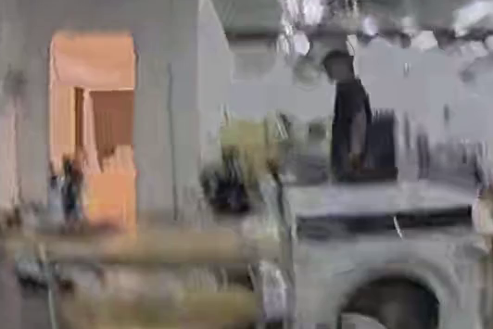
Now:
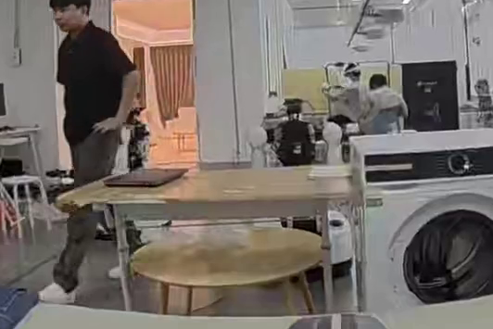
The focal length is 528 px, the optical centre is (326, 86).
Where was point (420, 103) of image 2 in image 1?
[357, 154]
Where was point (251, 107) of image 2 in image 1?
[188, 156]
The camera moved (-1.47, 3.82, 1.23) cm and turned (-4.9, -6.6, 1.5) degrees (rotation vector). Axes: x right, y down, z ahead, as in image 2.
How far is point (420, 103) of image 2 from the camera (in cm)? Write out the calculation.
Same point in image 1: (357, 154)
Lens distortion: small
Corrected for the turn = (357, 154) rotated by (4.9, 6.6, -1.5) degrees = (419, 107)
Shift in y = 107 - 103 = 4 px, too small to triangulate
Depth by eye ≈ 829.0 cm
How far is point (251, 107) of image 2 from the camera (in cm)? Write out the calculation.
Same point in image 1: (188, 156)
Lens distortion: small
Corrected for the turn = (188, 156) rotated by (4.9, 6.6, -1.5) degrees = (253, 112)
Shift in y = 112 - 107 = 5 px, too small to triangulate
Depth by eye ≈ 653.8 cm
